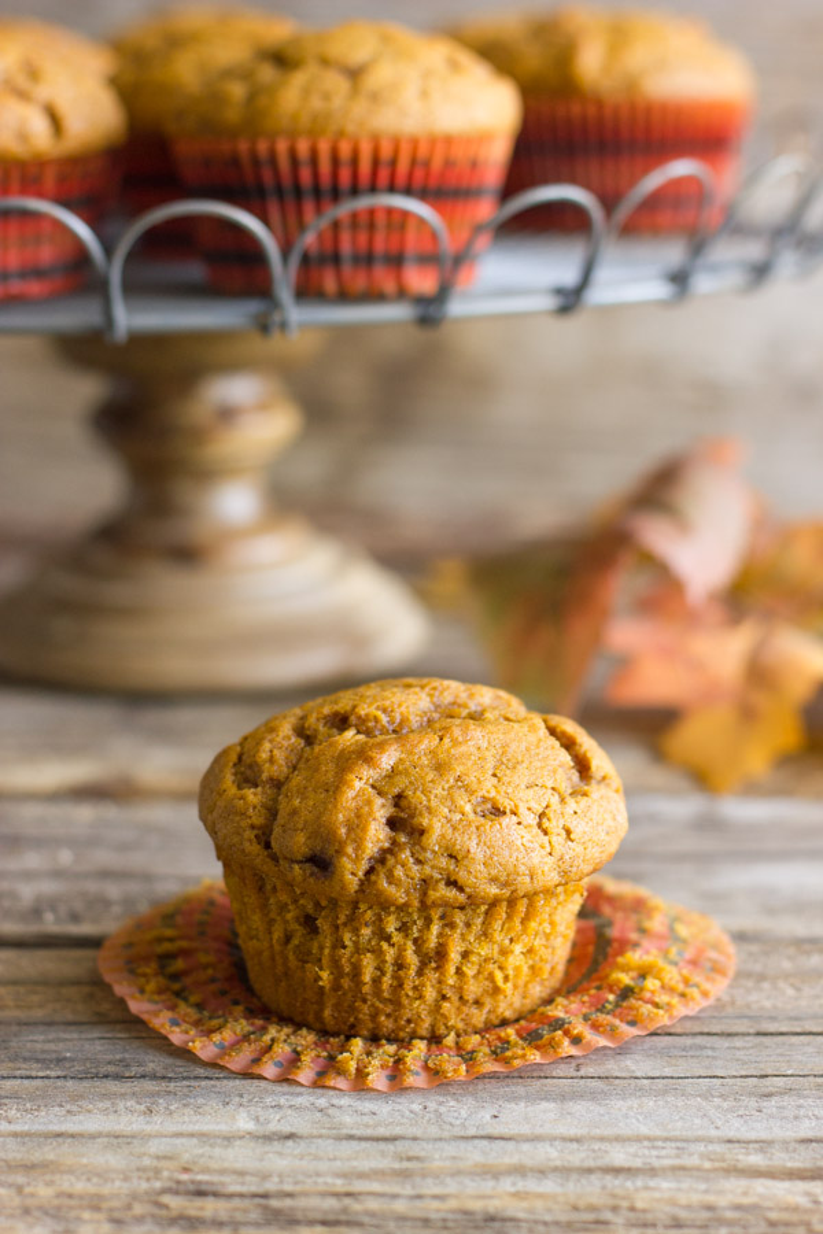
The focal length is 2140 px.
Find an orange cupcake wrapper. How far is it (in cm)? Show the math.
Location: (587, 1009)
Endpoints: (126, 998), (730, 976)
Size in pixels = sqrt((730 - 126)^2 + (998 - 976)^2) = 604 px
Physical size: about 10.6 cm
Depth = focal length * physical size / size in pixels = 2140 * 10.6 / 604 = 37.6 cm
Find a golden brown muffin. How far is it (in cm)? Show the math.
Location: (410, 856)
Endpoints: (229, 885), (624, 815)
Size in pixels = sqrt((624 - 229)^2 + (885 - 815)^2) = 401 px
Physical size: about 6.8 cm
Depth = focal length * physical size / size in pixels = 2140 * 6.8 / 401 = 36.3 cm
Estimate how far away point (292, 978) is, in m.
0.36
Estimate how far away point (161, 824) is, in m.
0.46
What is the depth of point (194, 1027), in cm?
36.5
